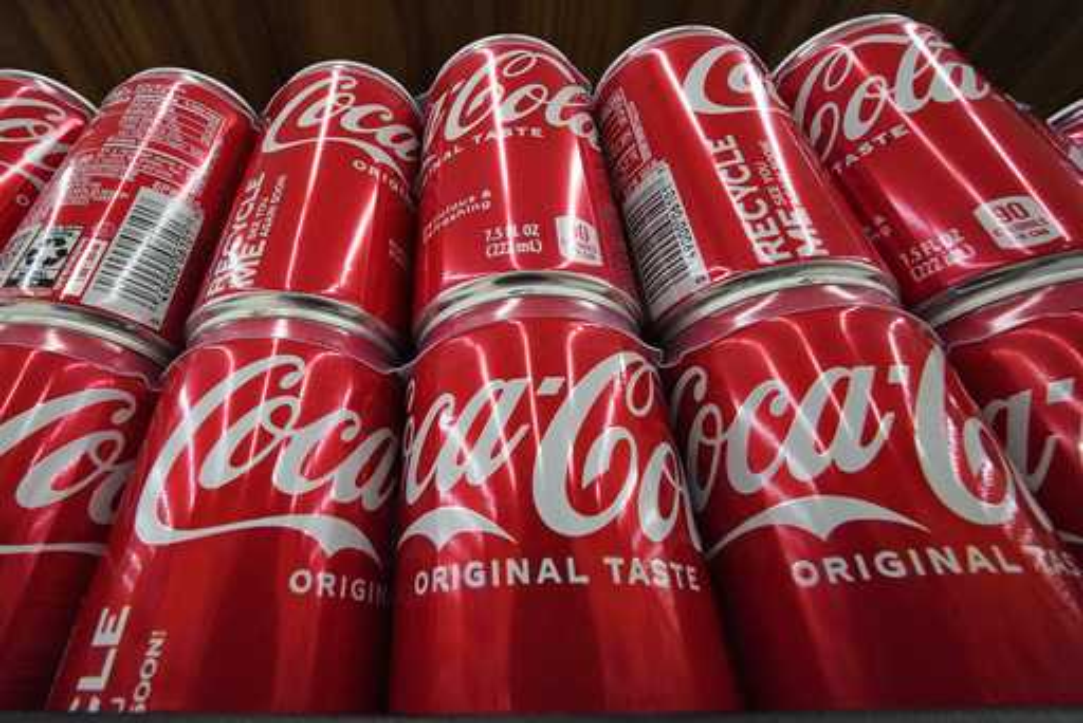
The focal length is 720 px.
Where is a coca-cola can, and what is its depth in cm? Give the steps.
Location: (548, 523)
Edges: (510, 299), (578, 709)
Size in the image = √((578 − 510)² + (709 − 299)²) = 416 px
Real size ≈ 7.9 cm
Distance = focal length × real size / size in the image = 720 × 7.9 / 416 = 13.7 cm
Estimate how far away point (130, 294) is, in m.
0.18
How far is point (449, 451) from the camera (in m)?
0.15
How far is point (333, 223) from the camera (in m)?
0.18
